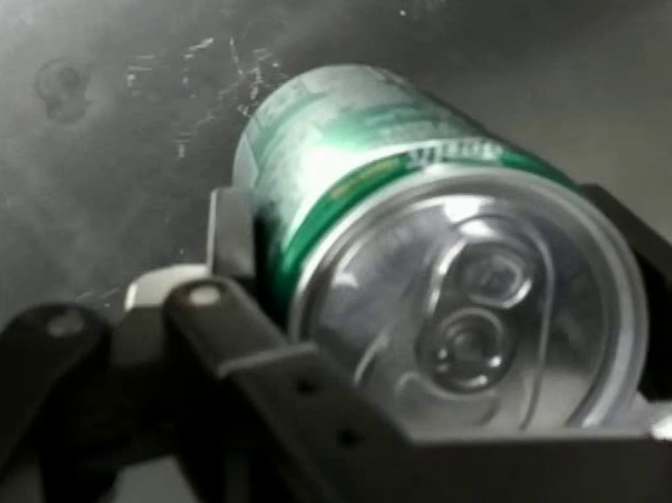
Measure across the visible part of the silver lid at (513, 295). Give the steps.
Physical size ≈ 5.4 cm
Opposite edges: (292, 307), (641, 289)
Apparent size = √((641 − 292)² + (307 − 289)²) = 349 px
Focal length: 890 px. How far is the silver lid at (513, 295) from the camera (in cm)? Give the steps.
Depth = focal length × physical size ÷ apparent size = 890 × 5.4 ÷ 349 = 13.8 cm
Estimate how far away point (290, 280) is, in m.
0.14
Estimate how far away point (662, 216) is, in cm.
36.1
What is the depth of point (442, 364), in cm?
14.0
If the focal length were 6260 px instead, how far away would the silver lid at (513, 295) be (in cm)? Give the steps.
Depth = focal length × physical size ÷ apparent size = 6260 × 5.4 ÷ 349 = 96.9 cm
